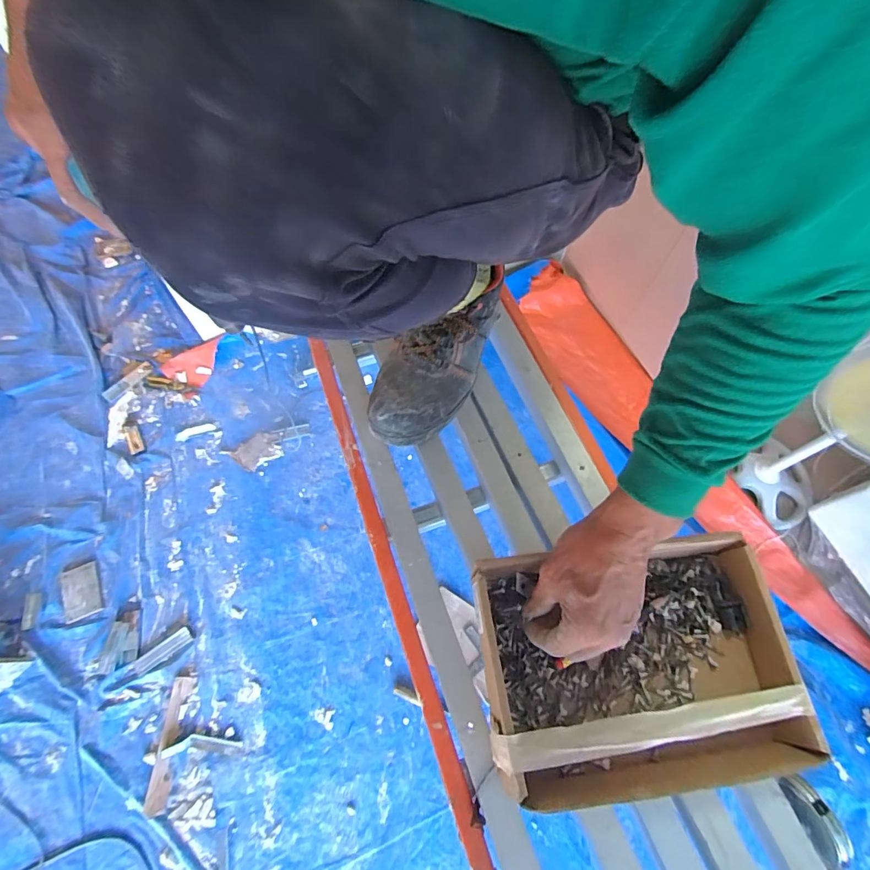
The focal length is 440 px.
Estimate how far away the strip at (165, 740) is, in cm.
130.4
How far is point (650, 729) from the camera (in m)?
0.397
